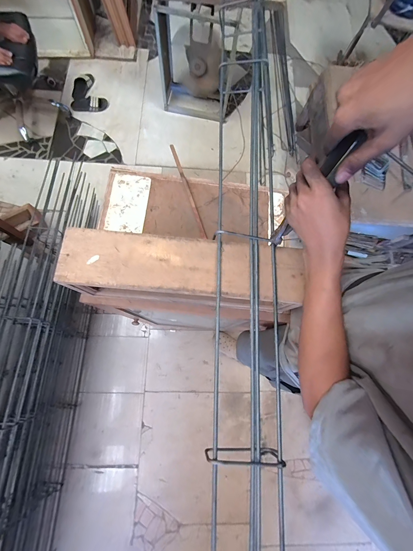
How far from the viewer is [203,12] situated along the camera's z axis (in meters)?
1.299

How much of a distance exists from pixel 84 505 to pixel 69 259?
149.9 centimetres

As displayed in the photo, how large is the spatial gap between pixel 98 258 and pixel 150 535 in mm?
1539

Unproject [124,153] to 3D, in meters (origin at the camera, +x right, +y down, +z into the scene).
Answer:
(-0.605, -0.893, 1.739)

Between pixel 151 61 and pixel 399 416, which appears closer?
pixel 399 416

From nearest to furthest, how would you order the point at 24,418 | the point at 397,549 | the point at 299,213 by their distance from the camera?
1. the point at 397,549
2. the point at 299,213
3. the point at 24,418

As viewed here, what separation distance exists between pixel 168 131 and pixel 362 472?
208.2 cm

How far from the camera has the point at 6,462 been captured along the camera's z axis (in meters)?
0.985

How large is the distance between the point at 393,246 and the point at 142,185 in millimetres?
1516

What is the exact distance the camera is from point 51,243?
3.601 feet

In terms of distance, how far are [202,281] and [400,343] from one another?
279 millimetres

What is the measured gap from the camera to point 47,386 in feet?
3.764

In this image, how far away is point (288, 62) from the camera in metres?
2.081

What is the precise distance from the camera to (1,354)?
3.282ft

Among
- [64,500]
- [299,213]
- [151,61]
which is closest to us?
[299,213]

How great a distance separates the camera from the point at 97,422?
1.293 m

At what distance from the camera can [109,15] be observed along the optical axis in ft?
6.235

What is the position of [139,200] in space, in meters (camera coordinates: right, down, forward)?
(-0.176, -0.198, 0.625)

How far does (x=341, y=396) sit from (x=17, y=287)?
51.34 inches

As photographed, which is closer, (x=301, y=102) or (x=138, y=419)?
(x=138, y=419)

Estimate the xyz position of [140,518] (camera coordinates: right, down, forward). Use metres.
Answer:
(-0.336, 1.243, 1.213)

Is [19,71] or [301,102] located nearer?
[19,71]

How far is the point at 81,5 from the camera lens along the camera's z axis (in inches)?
68.25
